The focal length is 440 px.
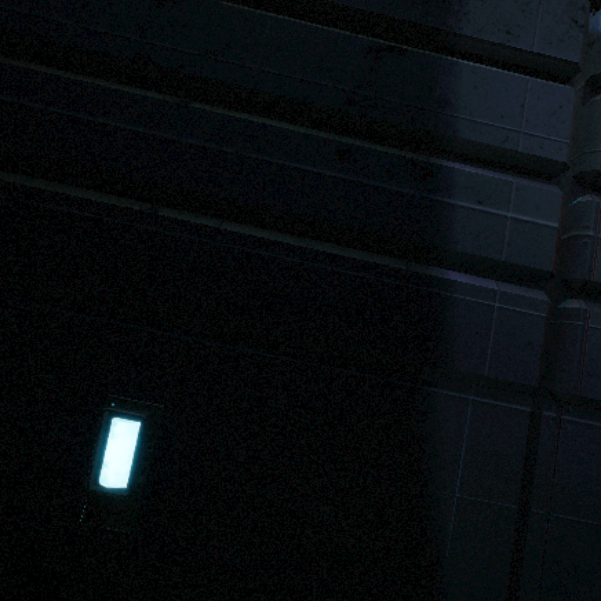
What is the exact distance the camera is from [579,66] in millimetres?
3554

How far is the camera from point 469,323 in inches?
132

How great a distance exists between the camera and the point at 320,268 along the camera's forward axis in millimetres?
3399

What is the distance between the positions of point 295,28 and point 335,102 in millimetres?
739

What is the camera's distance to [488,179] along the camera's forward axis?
3.44 metres

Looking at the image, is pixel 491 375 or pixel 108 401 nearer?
pixel 491 375

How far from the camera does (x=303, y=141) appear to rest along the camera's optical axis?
349 cm

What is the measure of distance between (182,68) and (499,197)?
110 inches

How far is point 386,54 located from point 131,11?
212cm

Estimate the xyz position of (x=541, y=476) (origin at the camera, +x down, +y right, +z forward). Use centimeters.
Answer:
(138, 193, 344)

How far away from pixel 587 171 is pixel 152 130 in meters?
3.62

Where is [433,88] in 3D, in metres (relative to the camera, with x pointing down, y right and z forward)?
(-1.80, 1.13, 3.51)

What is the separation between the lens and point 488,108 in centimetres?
349

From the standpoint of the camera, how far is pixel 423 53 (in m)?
3.54

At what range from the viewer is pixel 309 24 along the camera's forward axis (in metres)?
3.60

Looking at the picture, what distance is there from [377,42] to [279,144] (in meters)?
1.24

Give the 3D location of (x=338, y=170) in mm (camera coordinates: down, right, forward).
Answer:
(-1061, 317, 3463)

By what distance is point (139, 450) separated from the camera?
11.0 ft

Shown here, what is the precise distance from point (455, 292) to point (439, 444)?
1.21m
